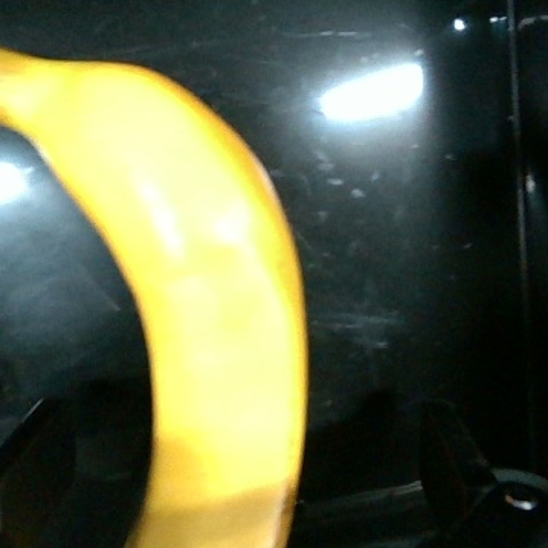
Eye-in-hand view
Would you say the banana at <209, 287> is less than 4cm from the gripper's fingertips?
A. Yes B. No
B.

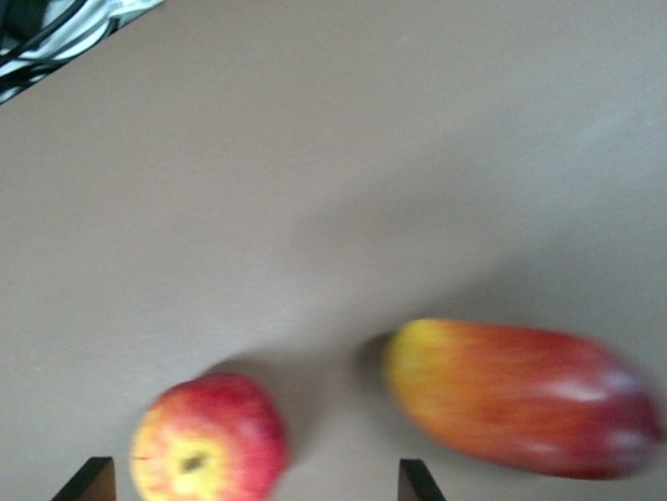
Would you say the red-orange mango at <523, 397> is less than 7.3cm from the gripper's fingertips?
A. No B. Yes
A.

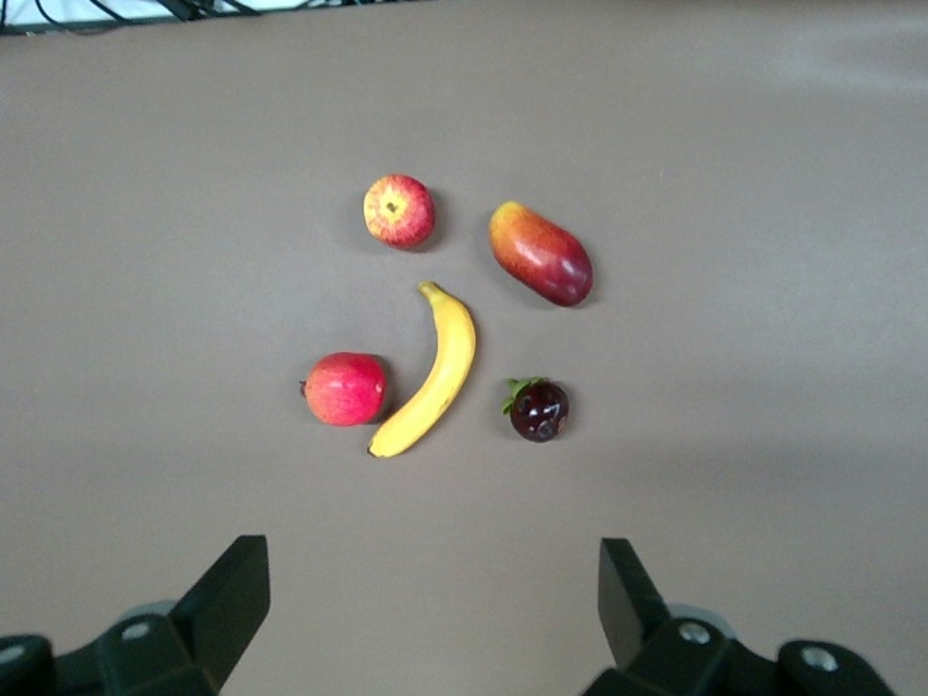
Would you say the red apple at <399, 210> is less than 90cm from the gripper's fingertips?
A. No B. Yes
B.

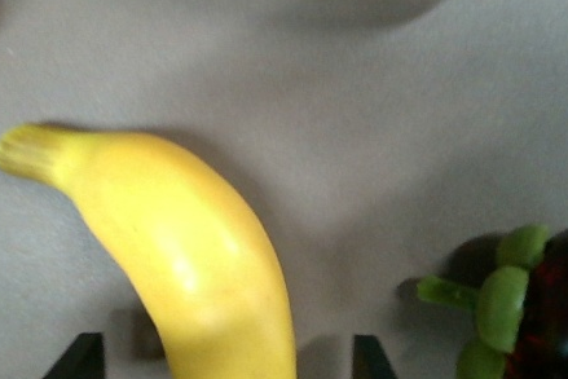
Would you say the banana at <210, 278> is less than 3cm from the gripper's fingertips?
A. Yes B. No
B.

